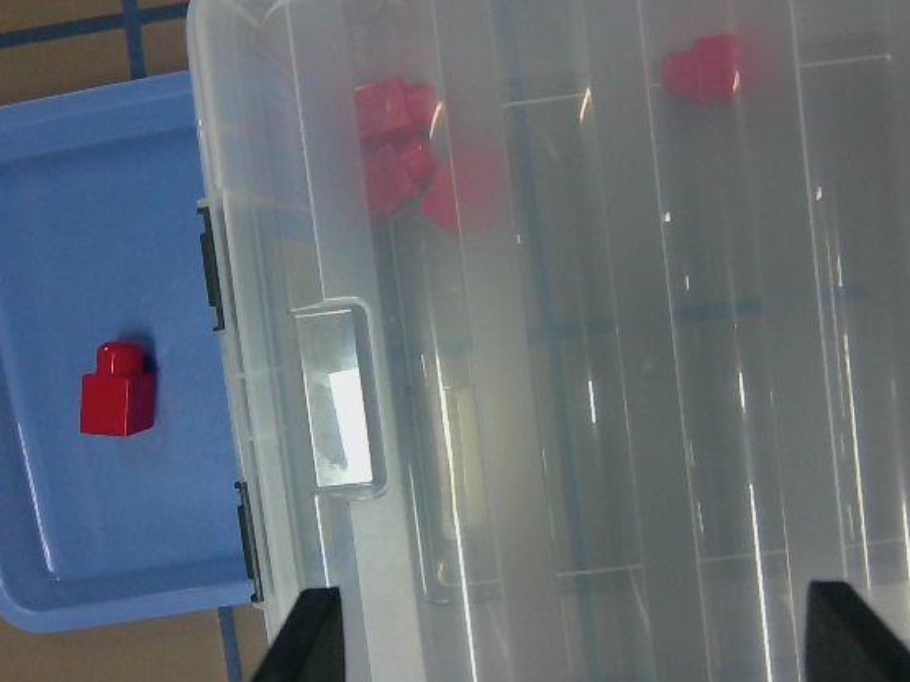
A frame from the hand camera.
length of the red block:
6.0 centimeters.
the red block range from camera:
47.4 centimeters.
